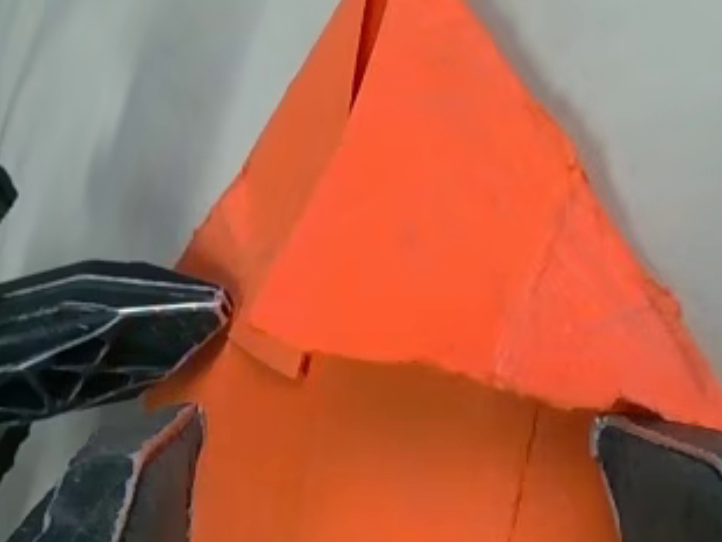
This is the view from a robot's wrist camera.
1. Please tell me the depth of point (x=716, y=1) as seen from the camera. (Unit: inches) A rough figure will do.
5 in.
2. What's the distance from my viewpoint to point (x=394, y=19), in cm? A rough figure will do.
15 cm.
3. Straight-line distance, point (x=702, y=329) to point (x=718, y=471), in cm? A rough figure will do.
3 cm.
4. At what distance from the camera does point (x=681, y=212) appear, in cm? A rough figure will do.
11 cm.
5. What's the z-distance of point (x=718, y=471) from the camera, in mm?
76 mm.
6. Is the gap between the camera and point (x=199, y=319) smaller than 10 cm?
No.
